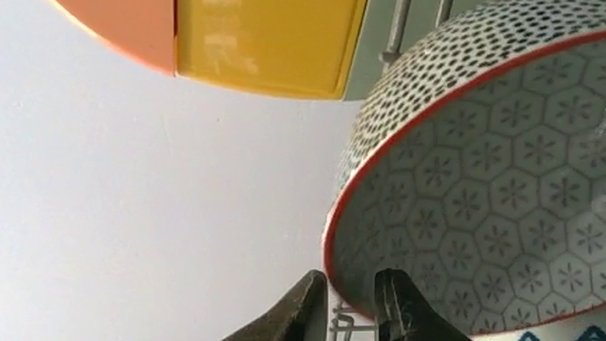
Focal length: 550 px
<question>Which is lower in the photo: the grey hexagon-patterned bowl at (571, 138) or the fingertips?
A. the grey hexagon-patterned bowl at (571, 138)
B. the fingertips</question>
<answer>B</answer>
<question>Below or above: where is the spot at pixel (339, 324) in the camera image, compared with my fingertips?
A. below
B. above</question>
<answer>A</answer>
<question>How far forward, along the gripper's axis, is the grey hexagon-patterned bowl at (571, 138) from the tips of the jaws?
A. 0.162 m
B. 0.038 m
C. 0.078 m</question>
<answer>B</answer>
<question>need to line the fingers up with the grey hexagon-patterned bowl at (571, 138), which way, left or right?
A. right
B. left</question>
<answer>A</answer>
